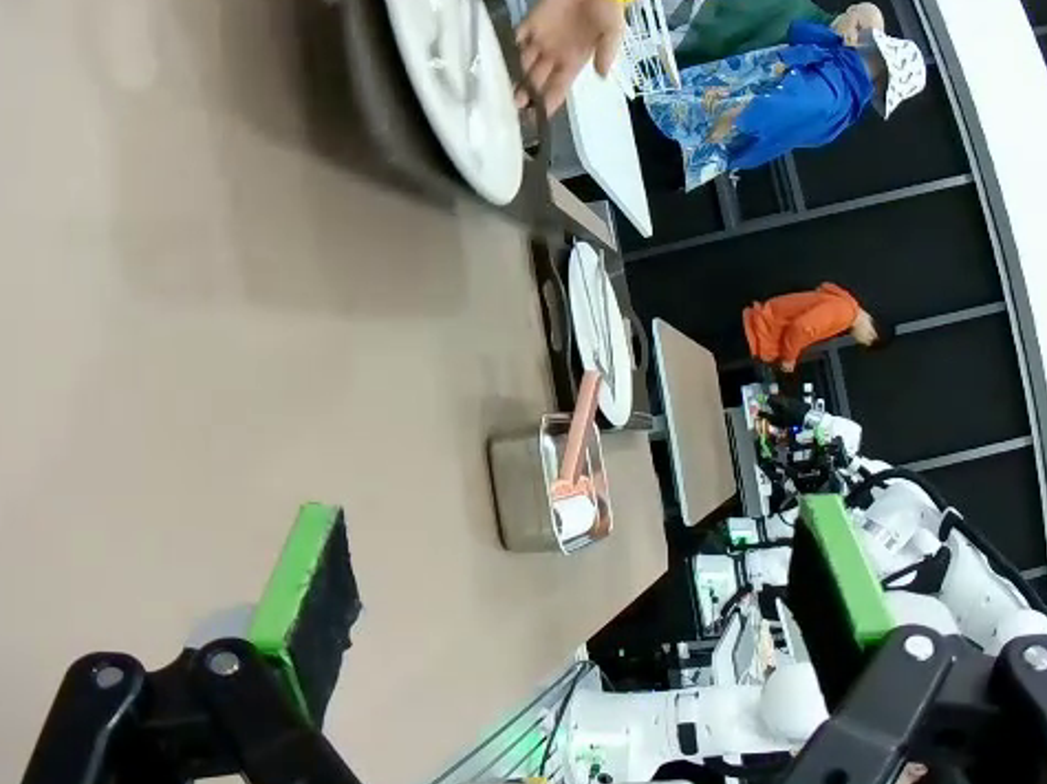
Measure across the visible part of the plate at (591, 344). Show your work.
Real span ≈ 25.4 cm
Opposite edges: (578, 243), (624, 424)
Span in pixels = sqrt((624 - 578)^2 + (424 - 243)^2) = 187 px
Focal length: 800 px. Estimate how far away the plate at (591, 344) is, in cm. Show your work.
Distance from the camera = focal length * real span / span in pixels = 800 * 25.4 / 187 = 108.7 cm
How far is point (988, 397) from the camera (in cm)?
350.3
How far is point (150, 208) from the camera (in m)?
0.366
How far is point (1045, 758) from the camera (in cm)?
7.2
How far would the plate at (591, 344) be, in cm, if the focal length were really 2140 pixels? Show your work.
Distance from the camera = focal length * real span / span in pixels = 2140 * 25.4 / 187 = 290.7 cm
